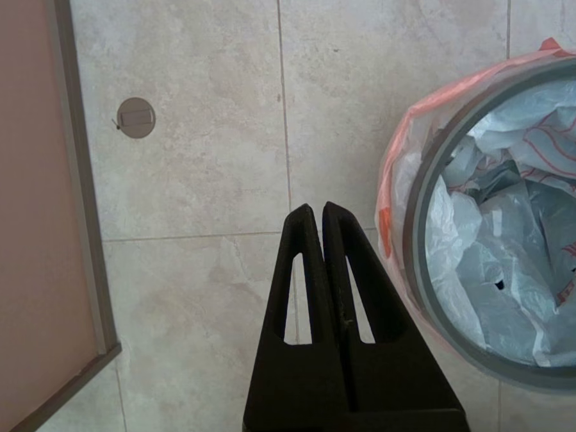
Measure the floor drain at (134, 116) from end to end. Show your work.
Actual size ≈ 6.1 cm
Endpoints: (118, 109), (154, 126)
Size in the image = √((154 - 118)² + (126 - 109)²) = 40 px
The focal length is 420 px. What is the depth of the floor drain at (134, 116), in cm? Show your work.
Distance = focal length × actual size / size in the image = 420 × 6.1 / 40 = 64.0 cm
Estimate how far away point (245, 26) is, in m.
0.592
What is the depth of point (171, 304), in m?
0.666
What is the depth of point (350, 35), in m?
0.580
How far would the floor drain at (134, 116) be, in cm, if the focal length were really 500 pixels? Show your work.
Distance = focal length × actual size / size in the image = 500 × 6.1 / 40 = 76.2 cm
